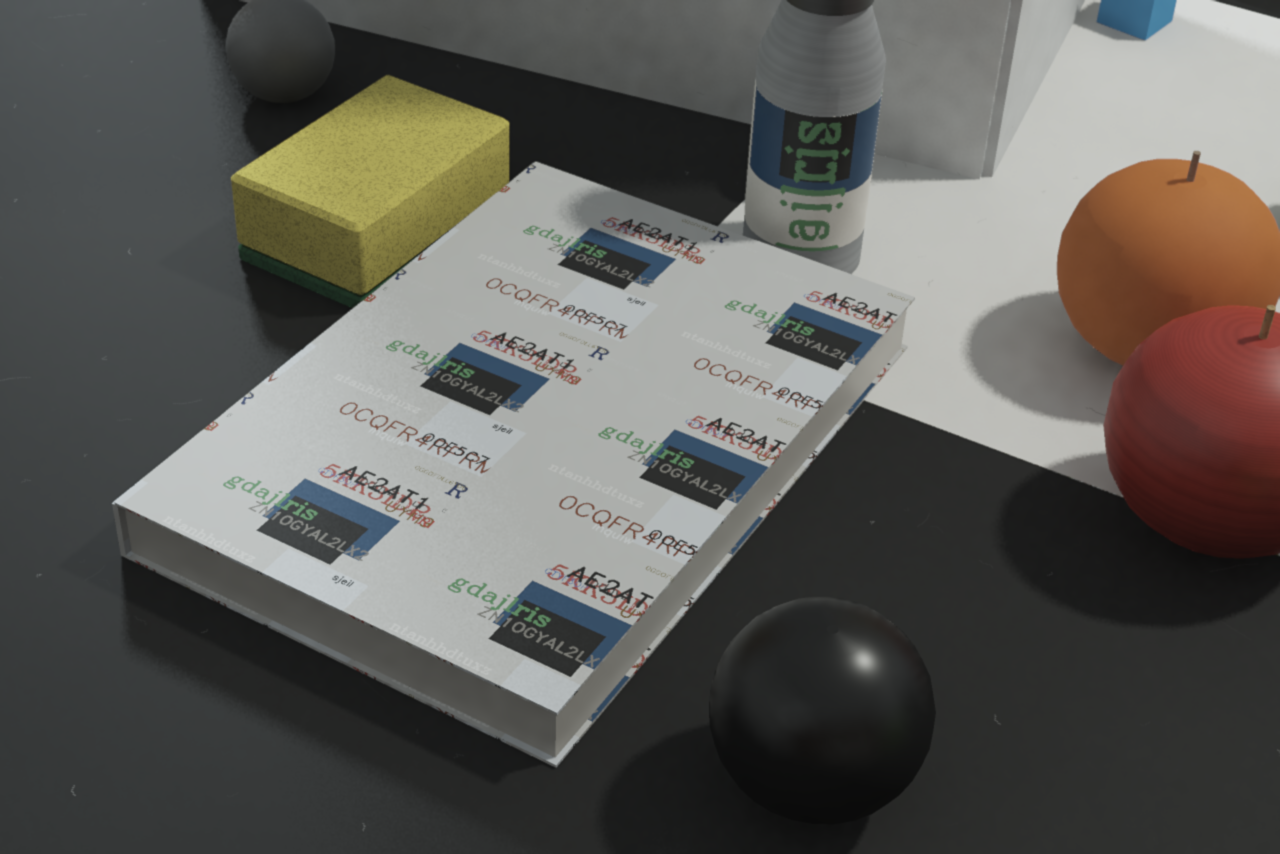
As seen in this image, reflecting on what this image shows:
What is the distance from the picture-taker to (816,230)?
686 mm

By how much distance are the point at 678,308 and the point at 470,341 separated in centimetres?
6.9

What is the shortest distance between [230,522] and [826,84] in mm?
237

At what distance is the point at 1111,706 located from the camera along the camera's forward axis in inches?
21.78

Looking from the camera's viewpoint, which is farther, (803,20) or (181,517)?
(803,20)

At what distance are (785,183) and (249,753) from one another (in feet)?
0.883

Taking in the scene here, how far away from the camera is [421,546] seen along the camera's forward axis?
56.1 cm

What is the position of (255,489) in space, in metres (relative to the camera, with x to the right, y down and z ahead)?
(-0.110, 0.018, 0.577)

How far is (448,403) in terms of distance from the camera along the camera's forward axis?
61.1cm

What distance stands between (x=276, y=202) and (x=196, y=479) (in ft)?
0.426

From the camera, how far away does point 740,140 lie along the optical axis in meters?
0.775

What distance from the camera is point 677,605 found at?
22.48 inches

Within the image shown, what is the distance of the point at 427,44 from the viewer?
2.697 ft

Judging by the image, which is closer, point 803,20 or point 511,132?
point 803,20

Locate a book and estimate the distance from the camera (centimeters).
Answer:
(521, 452), 59.4 centimeters

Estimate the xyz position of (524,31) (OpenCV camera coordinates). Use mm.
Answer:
(-46, -156, 800)

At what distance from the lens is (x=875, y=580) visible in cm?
58.8

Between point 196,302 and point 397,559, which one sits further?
point 196,302
